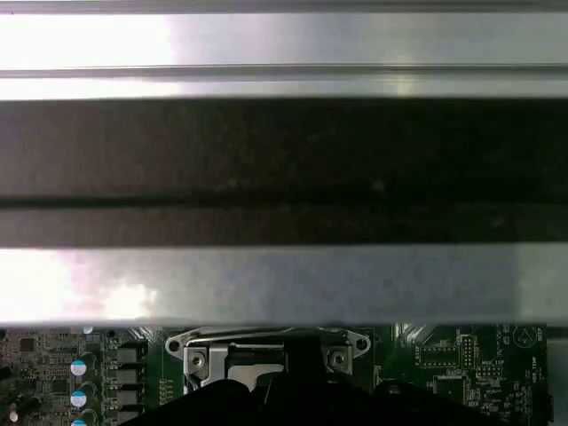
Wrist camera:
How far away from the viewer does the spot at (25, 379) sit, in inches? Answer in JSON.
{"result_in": 6.9}
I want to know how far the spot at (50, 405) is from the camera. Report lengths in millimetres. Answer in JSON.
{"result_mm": 175}
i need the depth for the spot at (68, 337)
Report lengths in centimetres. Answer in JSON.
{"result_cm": 17.6}
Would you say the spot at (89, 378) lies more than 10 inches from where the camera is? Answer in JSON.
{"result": false}
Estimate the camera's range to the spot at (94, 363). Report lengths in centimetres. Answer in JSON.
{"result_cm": 17.4}
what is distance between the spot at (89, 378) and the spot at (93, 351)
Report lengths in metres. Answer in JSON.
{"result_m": 0.013}
